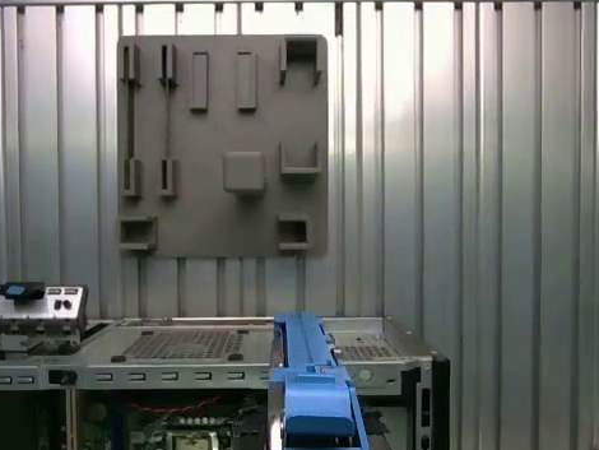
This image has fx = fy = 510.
**camera to pixel x=182, y=200 distance pls
Answer in cm. Digits only.**
49.2

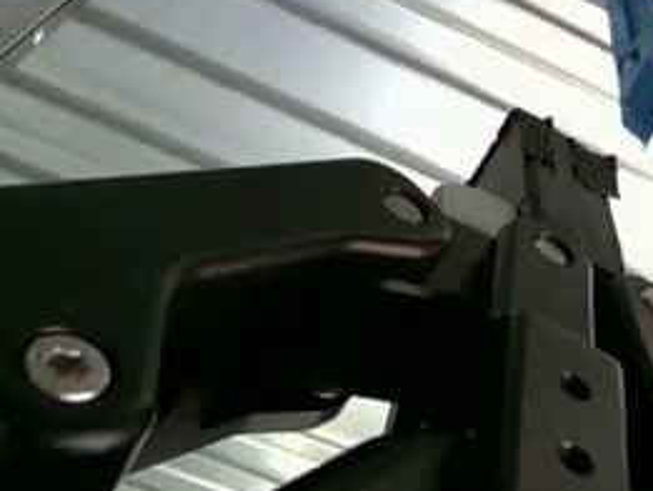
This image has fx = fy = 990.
**camera to pixel x=43, y=118 distance pls
Answer in cm. Digits only.**
41.7

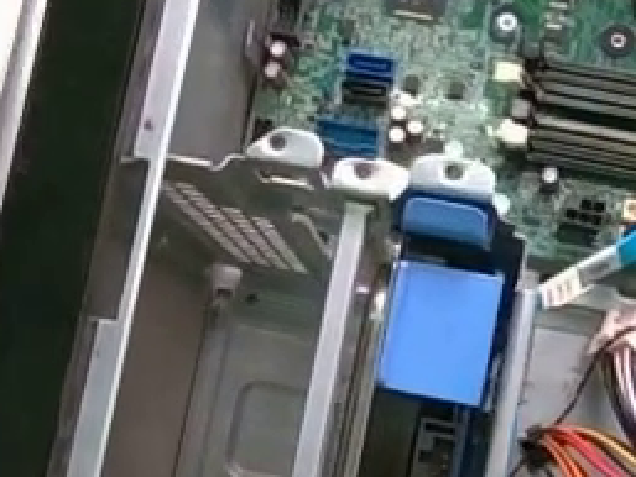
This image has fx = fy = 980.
**camera to pixel x=337, y=189 distance pls
Answer in cm. Digits only.**
20.3

